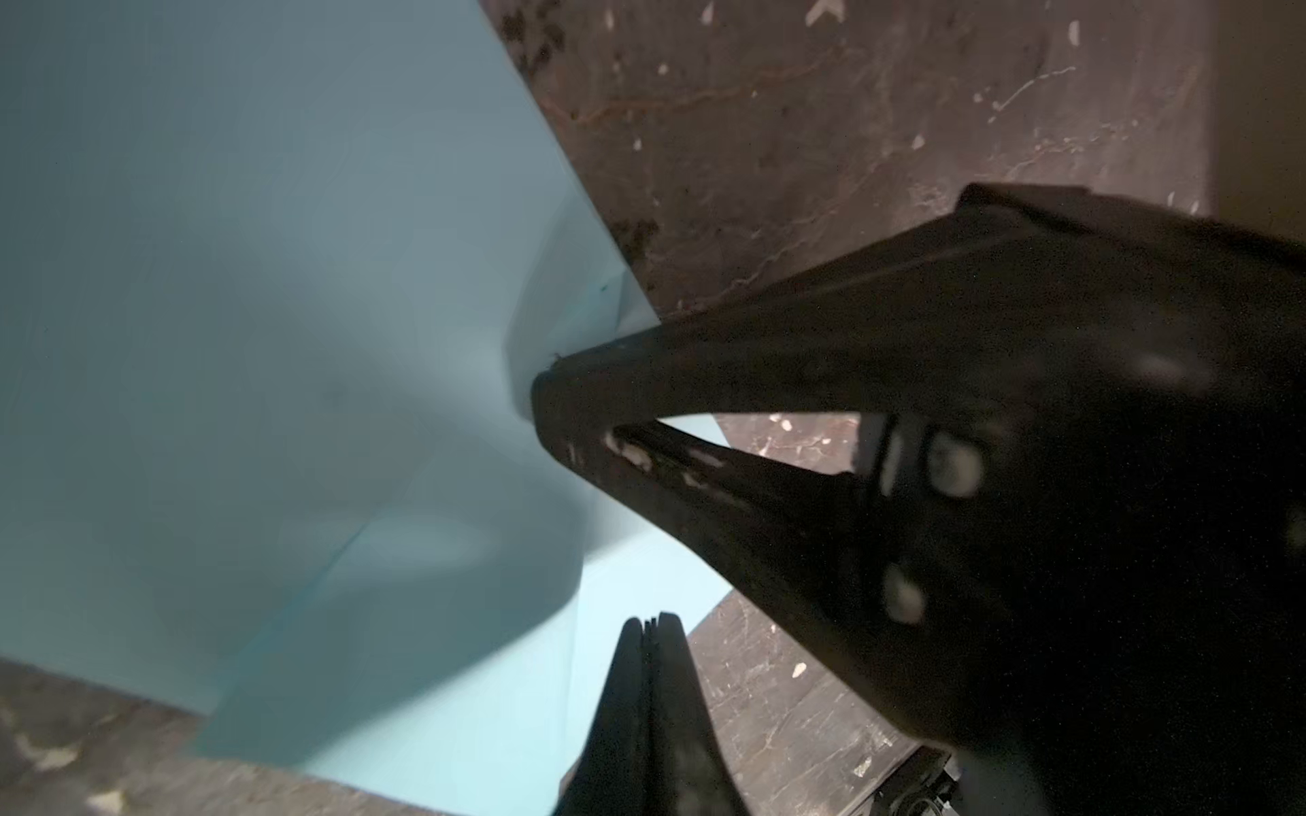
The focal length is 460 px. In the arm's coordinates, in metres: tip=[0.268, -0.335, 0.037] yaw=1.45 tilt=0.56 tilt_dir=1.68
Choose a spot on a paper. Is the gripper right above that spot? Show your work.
Paper: pixel (310, 253)
Spot straight below the gripper: (600, 582)
Gap right in the picture ≈ -0.043 m
Gap up in the picture ≈ 0.074 m
Picture right, in the arm's axes = (cos(yaw), sin(yaw)) = (cos(1.45), sin(1.45)) = (0.121, 0.993)
Picture up, in the arm's axes = (-sin(yaw), cos(yaw)) = (-0.993, 0.121)
Move = gap right * picture right + gap up * picture up = -0.043 * (0.121, 0.993) + 0.074 * (-0.993, 0.121) = (-0.079, -0.034) m
Goal = tip + move = (0.268, -0.335) + (-0.079, -0.034) = (0.189, -0.369) m
Distance to move = sqrt((-0.079)^2 + (-0.034)^2) = 0.086 m
Lined up (within 0.02 m)? 0.086 >= 0.02, so no
